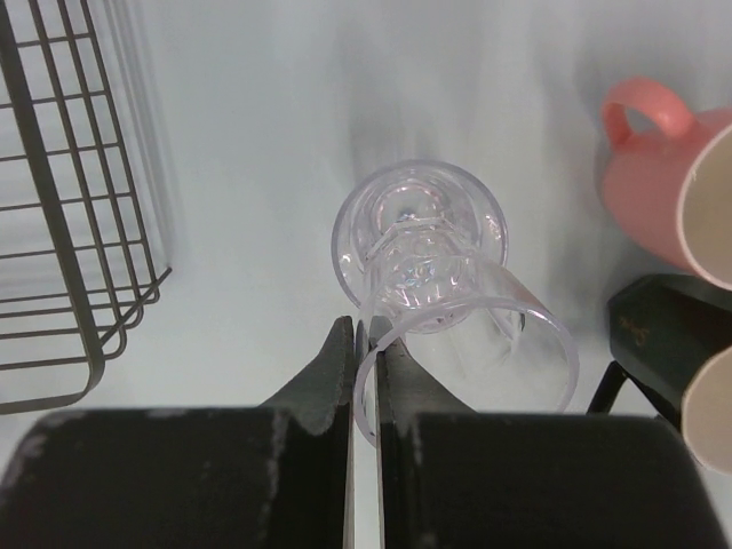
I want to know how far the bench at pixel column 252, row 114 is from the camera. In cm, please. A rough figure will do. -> 28
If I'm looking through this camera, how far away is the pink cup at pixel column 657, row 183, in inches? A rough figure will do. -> 8
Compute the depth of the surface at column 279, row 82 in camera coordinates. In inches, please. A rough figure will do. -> 11
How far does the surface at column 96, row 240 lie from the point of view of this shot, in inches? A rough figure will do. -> 11
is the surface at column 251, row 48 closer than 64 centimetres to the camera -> yes
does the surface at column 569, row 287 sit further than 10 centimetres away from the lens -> yes
